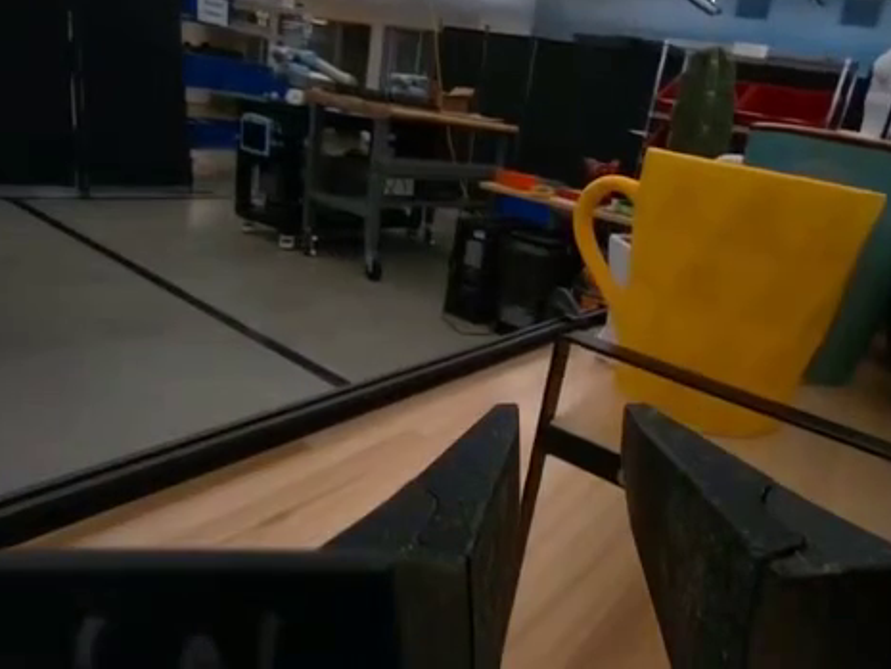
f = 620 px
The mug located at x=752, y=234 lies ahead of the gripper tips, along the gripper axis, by 107 mm.
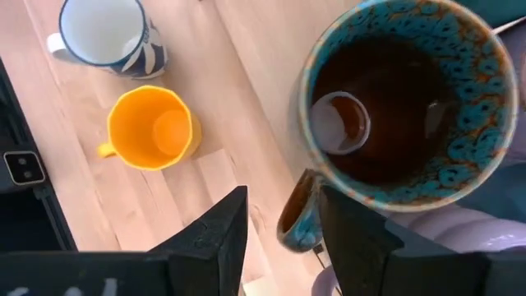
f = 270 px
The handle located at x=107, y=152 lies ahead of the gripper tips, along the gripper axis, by 178 mm.
